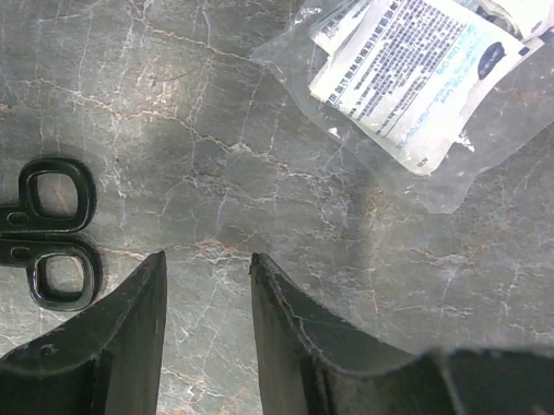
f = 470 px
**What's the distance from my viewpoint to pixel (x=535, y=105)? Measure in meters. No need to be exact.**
The depth is 0.16 meters.

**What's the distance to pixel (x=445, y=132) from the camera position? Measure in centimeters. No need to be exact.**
I'd say 16 centimeters.

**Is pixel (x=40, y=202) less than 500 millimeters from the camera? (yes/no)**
Yes

